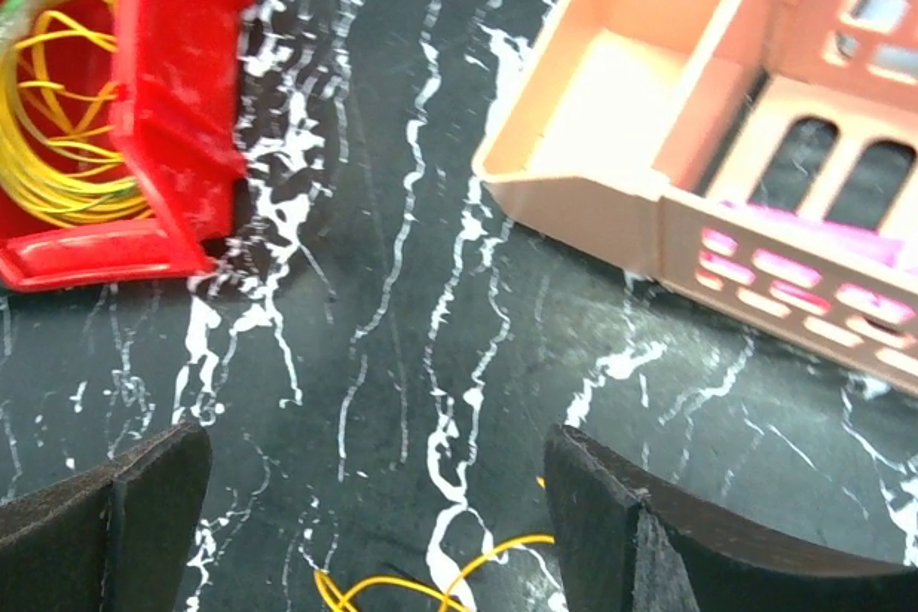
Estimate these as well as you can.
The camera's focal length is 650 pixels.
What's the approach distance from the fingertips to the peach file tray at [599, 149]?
5.4 inches

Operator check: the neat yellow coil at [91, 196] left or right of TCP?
left

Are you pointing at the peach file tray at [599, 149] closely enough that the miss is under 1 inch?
no

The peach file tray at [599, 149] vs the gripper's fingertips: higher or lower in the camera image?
higher

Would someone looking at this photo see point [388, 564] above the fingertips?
no

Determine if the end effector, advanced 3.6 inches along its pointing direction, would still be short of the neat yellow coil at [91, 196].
yes

